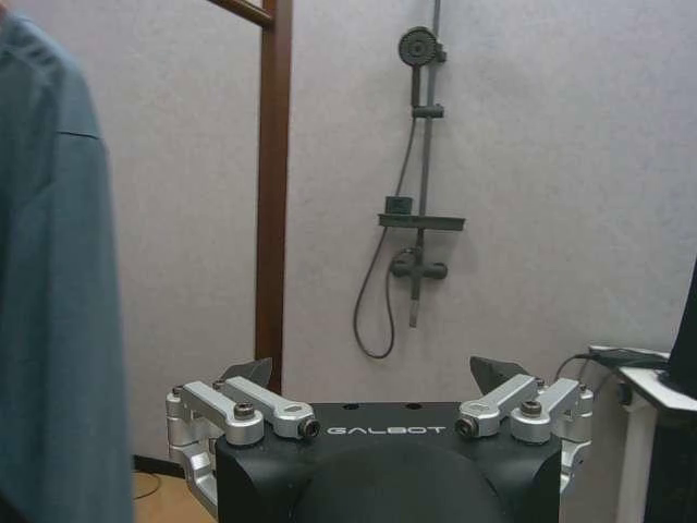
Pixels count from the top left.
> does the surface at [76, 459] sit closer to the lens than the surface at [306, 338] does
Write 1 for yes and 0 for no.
1
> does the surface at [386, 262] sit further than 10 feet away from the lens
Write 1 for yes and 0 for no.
0
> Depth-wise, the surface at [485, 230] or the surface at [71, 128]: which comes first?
The surface at [71, 128].
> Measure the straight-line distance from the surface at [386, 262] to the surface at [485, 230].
1.2 feet.
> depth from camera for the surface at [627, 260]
4.6 feet.
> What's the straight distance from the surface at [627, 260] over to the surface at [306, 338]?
3.7 feet.
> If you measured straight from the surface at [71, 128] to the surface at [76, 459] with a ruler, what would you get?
0.7 feet.
